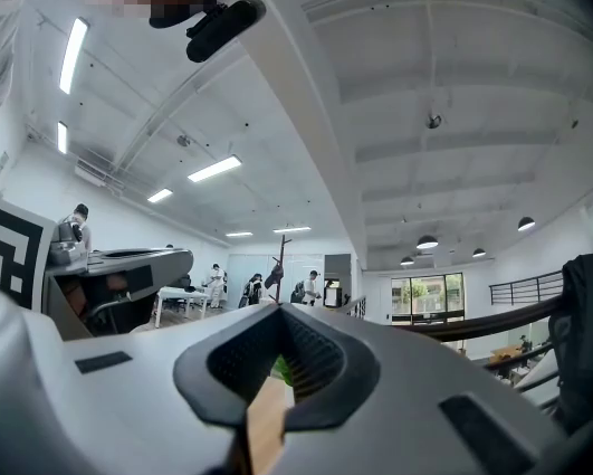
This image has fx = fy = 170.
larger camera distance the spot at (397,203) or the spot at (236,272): The spot at (236,272).
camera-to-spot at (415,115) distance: 2.03 meters.
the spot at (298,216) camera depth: 5.89 meters.
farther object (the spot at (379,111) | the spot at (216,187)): The spot at (216,187).
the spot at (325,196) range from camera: 4.57 meters.
